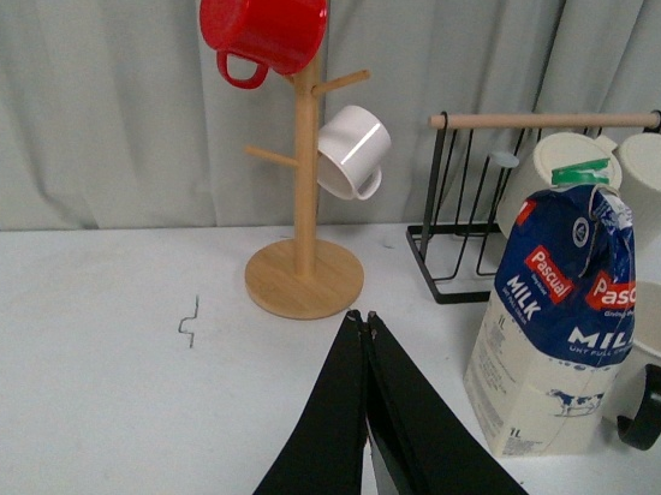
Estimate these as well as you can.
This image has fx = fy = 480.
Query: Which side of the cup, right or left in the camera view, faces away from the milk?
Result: right
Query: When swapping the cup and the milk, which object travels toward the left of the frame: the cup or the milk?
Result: the cup
